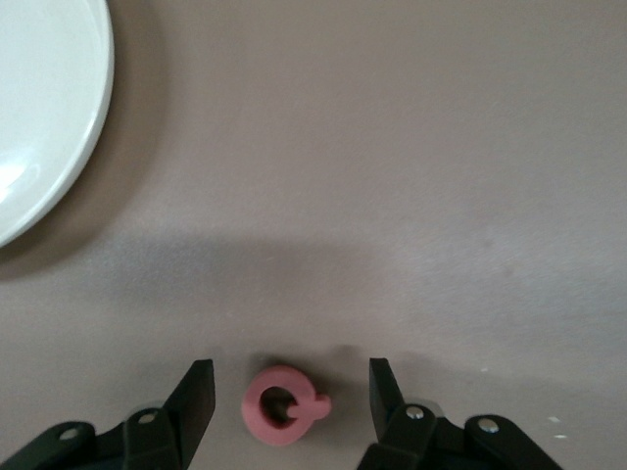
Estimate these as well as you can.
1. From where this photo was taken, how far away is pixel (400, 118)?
18.0 cm
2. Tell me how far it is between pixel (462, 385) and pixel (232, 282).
11.4 cm
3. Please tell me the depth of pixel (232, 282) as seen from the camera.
18.0 cm
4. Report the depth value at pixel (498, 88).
17.8 cm
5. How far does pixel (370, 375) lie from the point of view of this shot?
14.7 cm
